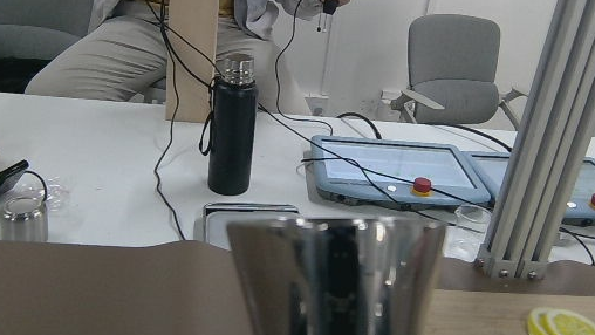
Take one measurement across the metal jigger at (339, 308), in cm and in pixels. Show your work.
Real size ≈ 4.6 cm
Edge pixels: (248, 308), (426, 308)
Apparent size = 426 − 248 = 178 px
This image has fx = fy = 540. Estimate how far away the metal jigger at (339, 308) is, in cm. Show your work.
Depth = focal length × real size ÷ apparent size = 540 × 4.6 ÷ 178 = 14.0 cm
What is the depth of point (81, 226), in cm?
77.1
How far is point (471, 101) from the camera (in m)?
2.135
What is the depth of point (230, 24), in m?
1.513
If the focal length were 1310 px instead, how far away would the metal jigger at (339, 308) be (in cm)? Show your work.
Depth = focal length × real size ÷ apparent size = 1310 × 4.6 ÷ 178 = 33.9 cm
